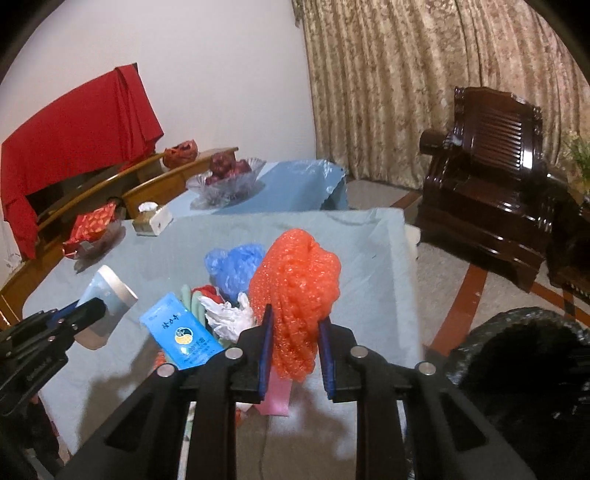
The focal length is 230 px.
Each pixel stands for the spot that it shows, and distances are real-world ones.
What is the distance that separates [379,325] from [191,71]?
200.1 cm

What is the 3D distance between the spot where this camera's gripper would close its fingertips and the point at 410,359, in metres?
0.136

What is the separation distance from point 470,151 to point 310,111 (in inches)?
68.91

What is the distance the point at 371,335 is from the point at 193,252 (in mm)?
381

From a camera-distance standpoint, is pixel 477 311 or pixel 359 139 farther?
pixel 359 139

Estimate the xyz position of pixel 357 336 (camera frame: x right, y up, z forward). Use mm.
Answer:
(69, -93, 232)

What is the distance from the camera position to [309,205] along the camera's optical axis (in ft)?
2.321

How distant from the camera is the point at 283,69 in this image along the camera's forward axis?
68.66 inches

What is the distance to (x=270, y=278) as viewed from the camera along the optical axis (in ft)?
0.393

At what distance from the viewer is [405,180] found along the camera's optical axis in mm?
1877

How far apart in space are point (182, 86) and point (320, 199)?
4.897 ft

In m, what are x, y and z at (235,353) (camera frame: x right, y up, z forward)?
(-0.022, -0.037, 0.075)

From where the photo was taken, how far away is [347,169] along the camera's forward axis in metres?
2.283

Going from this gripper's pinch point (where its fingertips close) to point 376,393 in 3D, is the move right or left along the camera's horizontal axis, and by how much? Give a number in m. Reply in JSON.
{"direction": "right", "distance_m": 0.023}

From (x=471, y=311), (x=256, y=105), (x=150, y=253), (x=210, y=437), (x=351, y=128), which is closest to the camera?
(x=210, y=437)

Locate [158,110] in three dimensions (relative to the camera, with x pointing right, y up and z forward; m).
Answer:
(-0.997, 1.029, 1.185)

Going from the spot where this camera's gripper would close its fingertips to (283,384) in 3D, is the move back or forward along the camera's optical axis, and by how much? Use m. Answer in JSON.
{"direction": "forward", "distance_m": 0.052}

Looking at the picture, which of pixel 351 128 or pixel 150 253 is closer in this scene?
pixel 150 253

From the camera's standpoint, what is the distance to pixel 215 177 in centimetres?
65.1

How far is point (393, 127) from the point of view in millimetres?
1689

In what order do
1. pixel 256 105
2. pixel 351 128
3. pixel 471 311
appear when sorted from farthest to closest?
pixel 351 128 → pixel 256 105 → pixel 471 311

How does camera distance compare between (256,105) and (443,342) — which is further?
(256,105)

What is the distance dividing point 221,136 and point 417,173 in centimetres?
174.7

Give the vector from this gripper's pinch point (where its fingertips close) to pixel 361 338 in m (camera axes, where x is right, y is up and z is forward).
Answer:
(0.071, -0.058, 0.099)

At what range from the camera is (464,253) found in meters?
1.021

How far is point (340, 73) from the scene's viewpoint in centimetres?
170.8

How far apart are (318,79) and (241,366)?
8.763 ft
